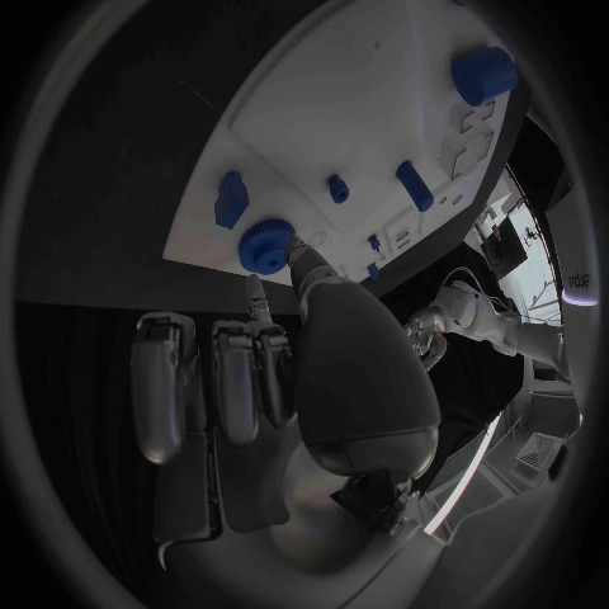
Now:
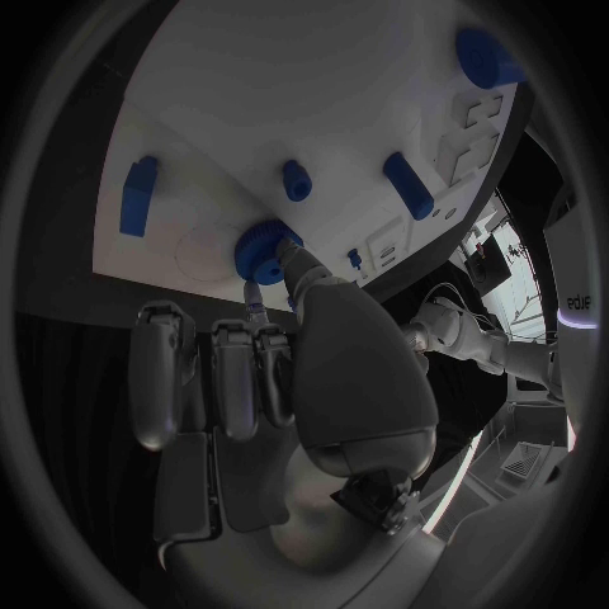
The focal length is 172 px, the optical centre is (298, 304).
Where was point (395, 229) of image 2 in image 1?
[407, 215]
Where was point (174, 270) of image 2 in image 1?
[234, 255]
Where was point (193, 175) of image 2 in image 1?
[263, 183]
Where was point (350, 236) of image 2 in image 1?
[371, 224]
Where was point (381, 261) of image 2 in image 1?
[397, 244]
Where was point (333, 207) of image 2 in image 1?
[359, 203]
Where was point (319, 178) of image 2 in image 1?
[350, 184]
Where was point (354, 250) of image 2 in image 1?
[374, 235]
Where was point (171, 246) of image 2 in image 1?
[236, 236]
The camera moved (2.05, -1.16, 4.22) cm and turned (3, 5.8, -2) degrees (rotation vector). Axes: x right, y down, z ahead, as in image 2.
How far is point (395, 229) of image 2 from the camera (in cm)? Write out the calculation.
In image 1: (407, 215)
Lens distortion: too large to triangulate
Depth by eye ≈ 18.1 cm
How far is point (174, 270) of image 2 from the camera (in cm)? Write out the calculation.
In image 1: (234, 255)
Lens distortion: too large to triangulate
Depth by eye ≈ 11.9 cm
